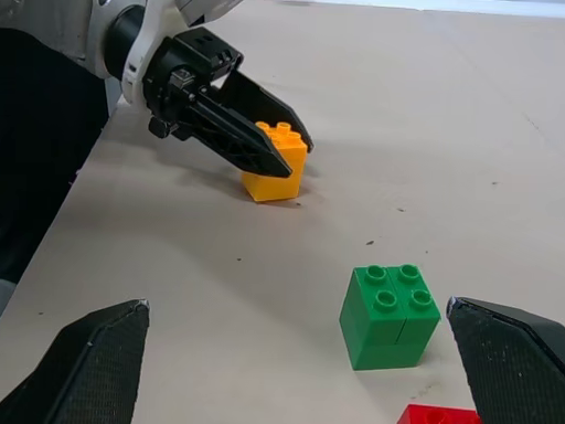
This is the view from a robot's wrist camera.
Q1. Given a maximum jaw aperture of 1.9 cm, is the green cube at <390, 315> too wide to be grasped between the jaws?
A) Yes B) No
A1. A) Yes

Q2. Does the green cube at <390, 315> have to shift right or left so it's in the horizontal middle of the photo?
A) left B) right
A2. A) left

